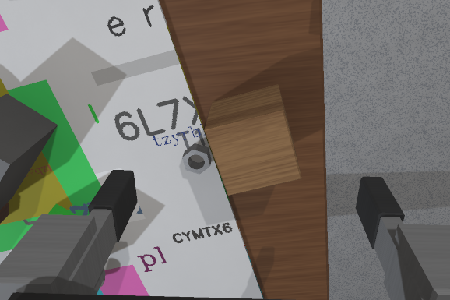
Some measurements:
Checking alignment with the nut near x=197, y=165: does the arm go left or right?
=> left
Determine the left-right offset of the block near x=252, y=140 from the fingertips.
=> right by 0.1in
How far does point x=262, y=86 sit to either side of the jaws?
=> right by 0.3in
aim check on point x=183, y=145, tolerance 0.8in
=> no
